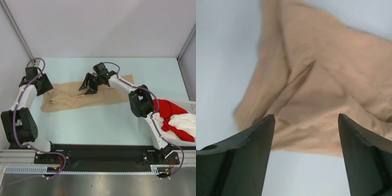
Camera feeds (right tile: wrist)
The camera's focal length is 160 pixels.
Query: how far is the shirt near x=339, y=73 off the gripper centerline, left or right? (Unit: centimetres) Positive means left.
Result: -5.2
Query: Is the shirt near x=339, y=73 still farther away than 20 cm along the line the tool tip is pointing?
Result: no
